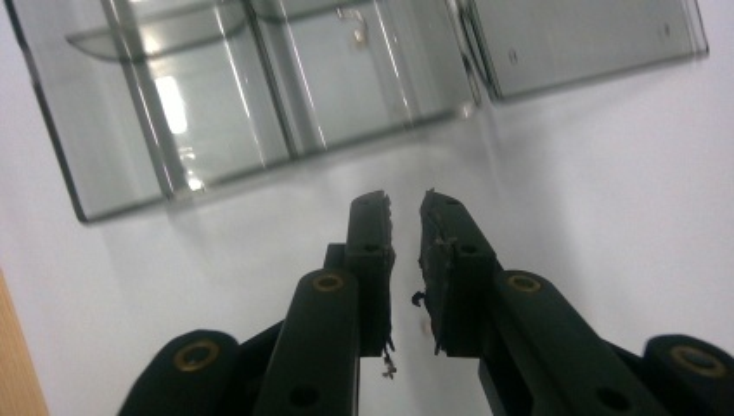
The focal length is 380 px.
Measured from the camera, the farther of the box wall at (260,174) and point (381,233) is the box wall at (260,174).
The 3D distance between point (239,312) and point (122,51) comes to 11.3 centimetres.
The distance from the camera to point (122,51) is 14.5 centimetres.
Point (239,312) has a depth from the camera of 15.3 centimetres.
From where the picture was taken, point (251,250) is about 15.3 centimetres away.
